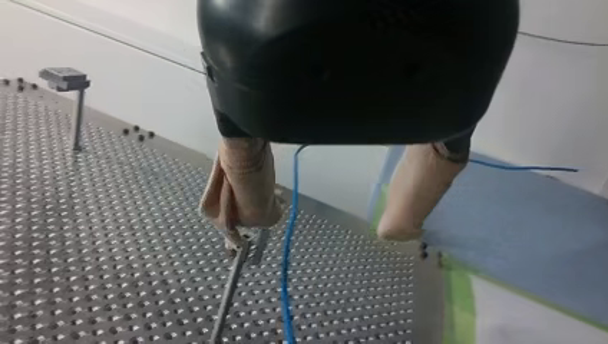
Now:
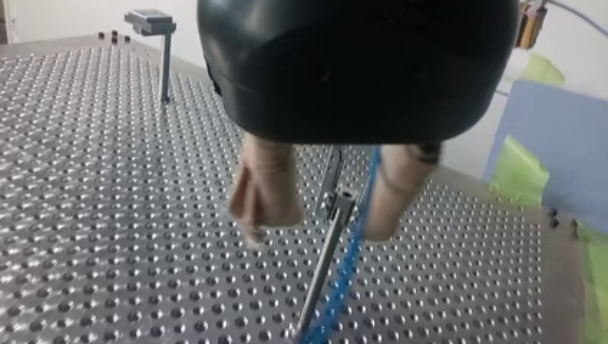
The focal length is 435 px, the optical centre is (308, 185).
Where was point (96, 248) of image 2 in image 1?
[16, 291]
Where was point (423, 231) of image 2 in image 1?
[317, 265]
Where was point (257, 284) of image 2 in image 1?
[170, 317]
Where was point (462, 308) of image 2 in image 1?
[346, 328]
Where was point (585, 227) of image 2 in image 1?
[449, 257]
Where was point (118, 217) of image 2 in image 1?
[35, 262]
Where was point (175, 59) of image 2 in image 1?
[88, 109]
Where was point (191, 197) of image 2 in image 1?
[106, 241]
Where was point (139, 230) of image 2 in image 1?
[59, 272]
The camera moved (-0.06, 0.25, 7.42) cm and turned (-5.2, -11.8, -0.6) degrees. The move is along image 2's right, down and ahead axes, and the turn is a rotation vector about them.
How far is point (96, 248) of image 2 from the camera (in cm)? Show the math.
Match in image 1: (16, 291)
Lens distortion: small
Without the rotation = (16, 291) rotated by (5.2, 11.8, 0.6) degrees = (134, 239)
Parallax in x = 134 − 96 = 38 px
Pixels from centre = 134 − 308 = -174 px
Depth = (focal length × move right − pixels from centre × move ahead) / parallax = (435 × (-0.06) − (-174) × 7.42) / 38 = (-26.1 − (-1291.08)) / 38 = 1264.98 / 38 = 33.3 cm
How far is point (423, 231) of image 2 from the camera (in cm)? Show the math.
Match in image 1: (317, 265)
Lens distortion: small
Without the rotation = (317, 265) rotated by (5.2, 11.8, 0.6) degrees = (407, 227)
Parallax in x = 407 − 423 = -16 px
Pixels from centre = 407 − 308 = 99 px
Depth = (focal length × move right − pixels from centre × move ahead) / parallax = (435 × (-0.06) − 99 × 7.42) / (-16) = (-26.1 − 734.58) / (-16) = -760.68 / (-16) = 47.5 cm
